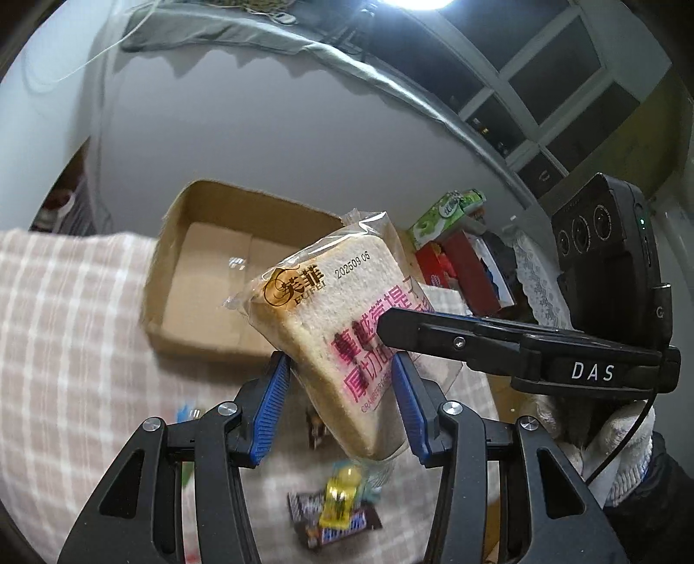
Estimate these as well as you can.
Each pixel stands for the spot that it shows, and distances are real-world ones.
The distance separating the spot at pixel column 295, row 126 and the spot at pixel column 399, row 325 is roughly 606 mm.
The spot at pixel column 219, row 202 has a depth from the camera of 261 mm.
The spot at pixel column 295, row 126 sits 549 mm from the camera.
The estimated distance from the spot at pixel column 352, row 184 to the spot at pixel column 342, row 252 is 695 mm.
The estimated depth of the spot at pixel column 342, row 252 from the camera is 129 mm.
The distance from the camera to the spot at pixel column 324, row 207 is 820 mm.
Checking the spot at pixel column 399, row 325 against the spot at pixel column 352, row 184, the one with less depth is the spot at pixel column 399, row 325.
